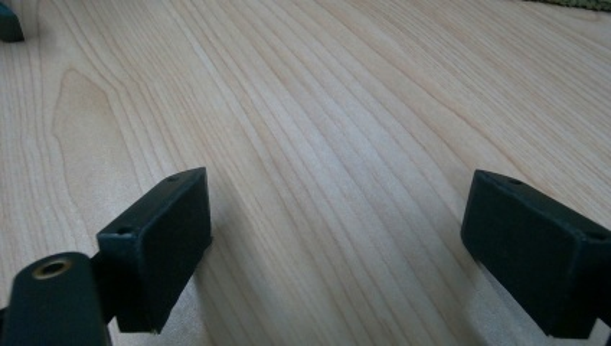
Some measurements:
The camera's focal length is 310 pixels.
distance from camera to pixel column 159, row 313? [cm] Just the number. 6.5
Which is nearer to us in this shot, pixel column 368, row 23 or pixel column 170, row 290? pixel column 170, row 290
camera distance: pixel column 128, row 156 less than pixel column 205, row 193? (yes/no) no
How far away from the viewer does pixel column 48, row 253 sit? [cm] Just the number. 9.8
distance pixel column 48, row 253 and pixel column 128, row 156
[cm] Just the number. 3.9
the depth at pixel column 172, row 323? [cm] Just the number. 8.9
